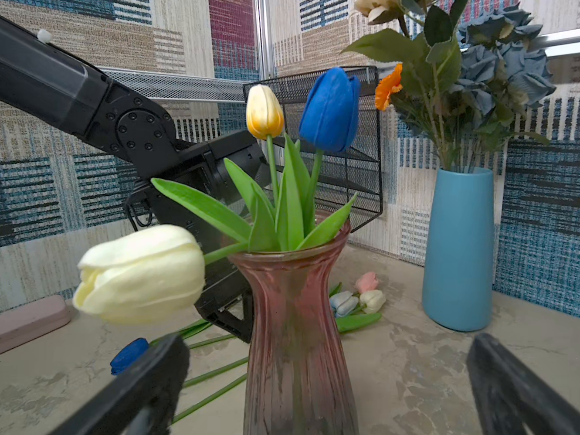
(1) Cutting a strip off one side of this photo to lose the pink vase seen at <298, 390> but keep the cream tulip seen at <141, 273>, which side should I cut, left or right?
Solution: right
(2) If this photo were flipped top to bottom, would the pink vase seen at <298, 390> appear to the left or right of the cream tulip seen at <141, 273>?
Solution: right
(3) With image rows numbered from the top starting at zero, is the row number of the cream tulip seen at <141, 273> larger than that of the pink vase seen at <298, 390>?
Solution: no
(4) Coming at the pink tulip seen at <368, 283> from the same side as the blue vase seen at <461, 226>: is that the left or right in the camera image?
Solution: right
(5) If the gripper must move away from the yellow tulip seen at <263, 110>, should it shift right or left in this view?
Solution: right
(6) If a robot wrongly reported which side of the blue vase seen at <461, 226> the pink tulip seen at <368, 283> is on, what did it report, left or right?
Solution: right
